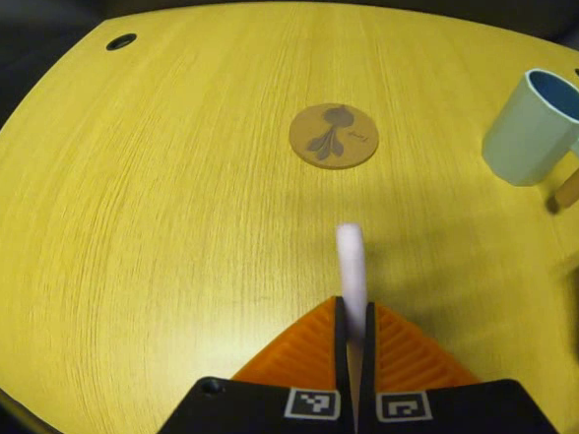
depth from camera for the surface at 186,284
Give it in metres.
The surface at 186,284 sits about 0.195 metres away.
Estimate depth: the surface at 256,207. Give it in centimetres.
Around 22.0 centimetres.
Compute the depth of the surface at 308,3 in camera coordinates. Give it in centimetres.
About 41.0 centimetres from the camera.
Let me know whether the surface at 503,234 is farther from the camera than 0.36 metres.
no
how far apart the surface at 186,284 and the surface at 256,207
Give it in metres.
Around 0.078 metres.
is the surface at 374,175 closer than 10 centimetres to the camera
no
